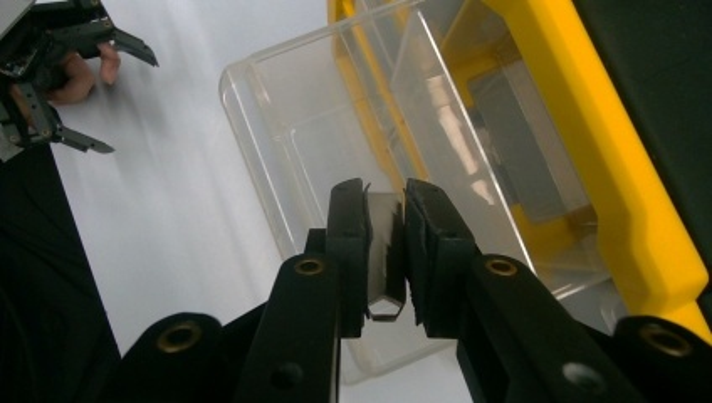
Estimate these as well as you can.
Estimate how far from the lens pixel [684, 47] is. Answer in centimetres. Approximately 11.7 centimetres.
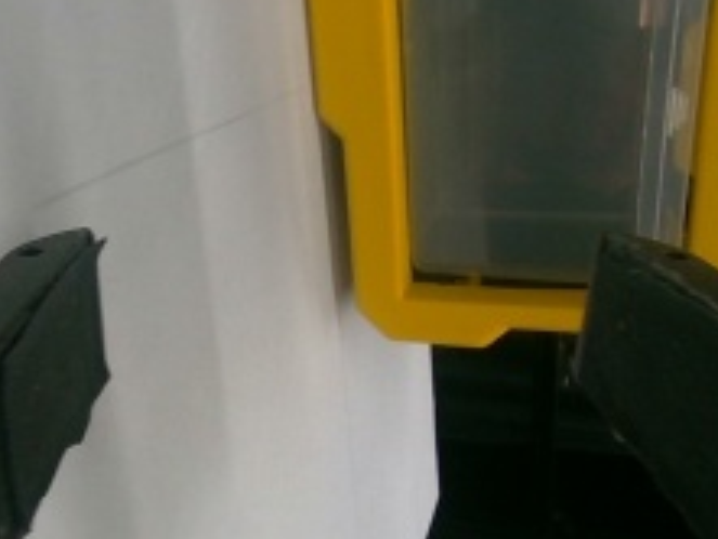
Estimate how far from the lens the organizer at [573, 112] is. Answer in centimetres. Approximately 21.0 centimetres.
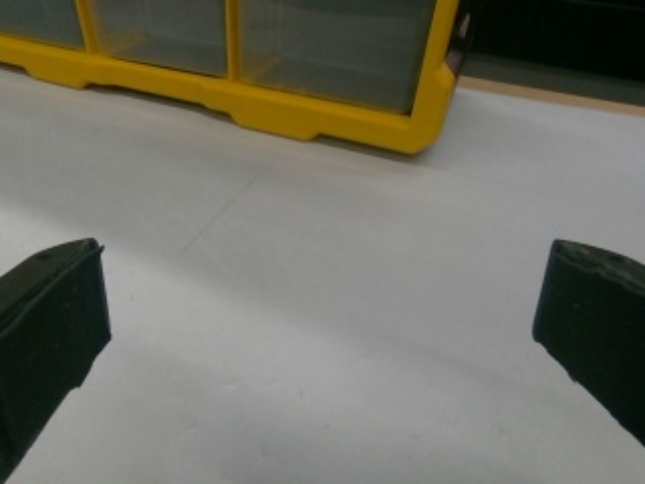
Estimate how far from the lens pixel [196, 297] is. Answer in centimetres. Approximately 17.1 centimetres.
